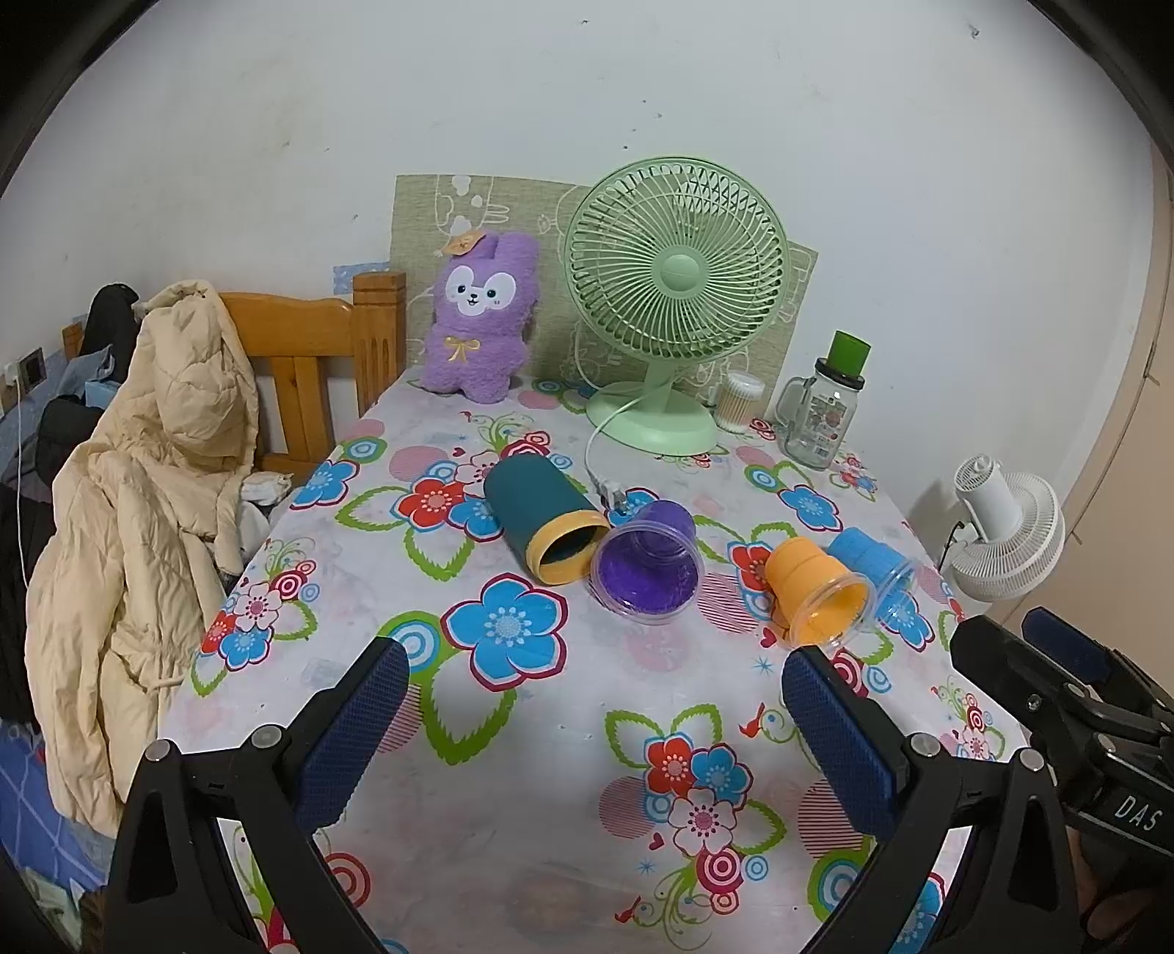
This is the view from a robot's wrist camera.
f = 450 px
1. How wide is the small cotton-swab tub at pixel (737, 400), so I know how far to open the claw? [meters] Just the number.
0.067
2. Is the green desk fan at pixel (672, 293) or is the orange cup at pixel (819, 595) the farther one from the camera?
green desk fan
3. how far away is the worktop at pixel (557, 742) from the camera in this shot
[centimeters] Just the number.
23.8
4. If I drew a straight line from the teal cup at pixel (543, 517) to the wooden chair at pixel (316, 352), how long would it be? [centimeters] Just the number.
50.6
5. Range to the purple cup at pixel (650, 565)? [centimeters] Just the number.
36.7
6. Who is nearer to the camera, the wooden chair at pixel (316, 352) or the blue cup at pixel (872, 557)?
blue cup
